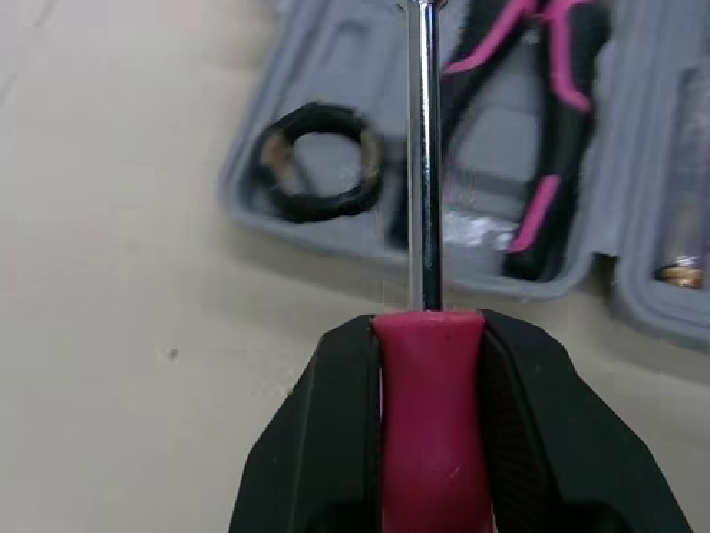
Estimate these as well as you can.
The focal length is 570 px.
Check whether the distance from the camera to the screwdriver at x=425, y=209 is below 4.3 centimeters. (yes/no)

no

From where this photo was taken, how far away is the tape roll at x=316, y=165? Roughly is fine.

20 centimeters

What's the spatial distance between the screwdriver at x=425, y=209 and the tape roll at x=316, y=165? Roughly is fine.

11 centimeters

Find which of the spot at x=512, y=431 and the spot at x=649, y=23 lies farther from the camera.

the spot at x=649, y=23

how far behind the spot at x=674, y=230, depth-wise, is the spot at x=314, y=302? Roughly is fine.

3 centimeters

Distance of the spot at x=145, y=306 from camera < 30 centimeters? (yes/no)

yes

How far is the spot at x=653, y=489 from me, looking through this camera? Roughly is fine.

6 centimeters

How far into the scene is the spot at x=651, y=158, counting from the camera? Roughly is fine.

18 centimeters

